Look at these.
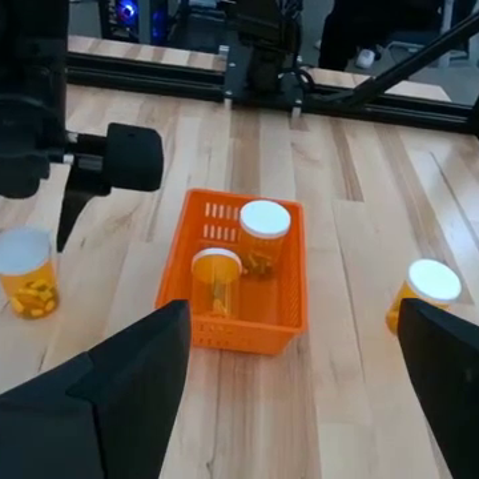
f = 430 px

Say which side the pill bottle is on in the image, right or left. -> left
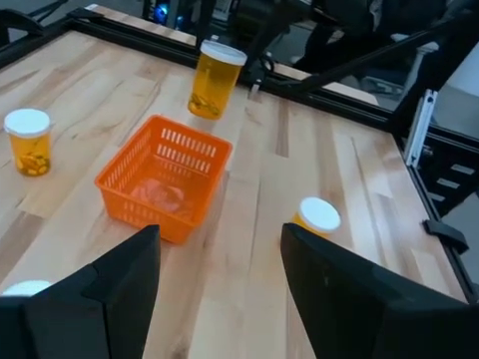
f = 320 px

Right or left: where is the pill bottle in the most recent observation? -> left
